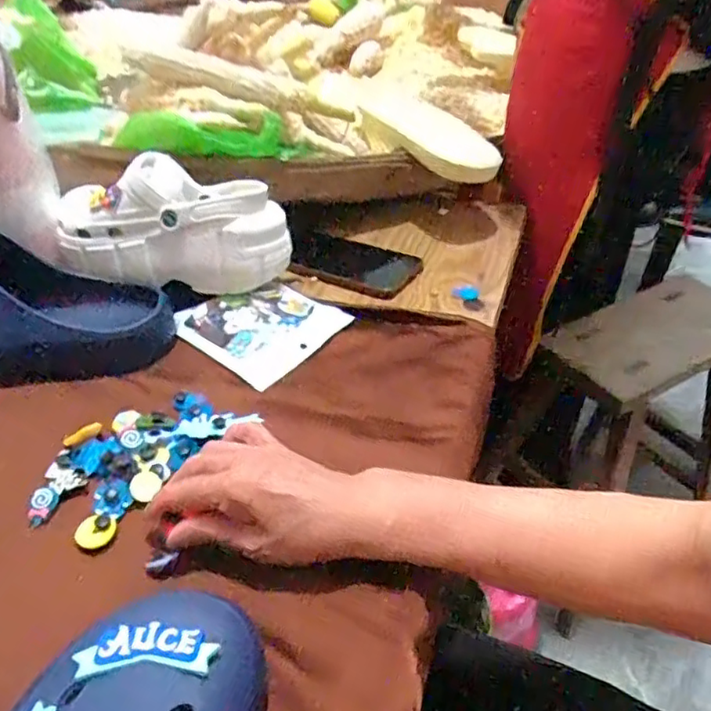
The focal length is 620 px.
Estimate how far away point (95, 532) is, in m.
0.399
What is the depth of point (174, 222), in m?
0.554
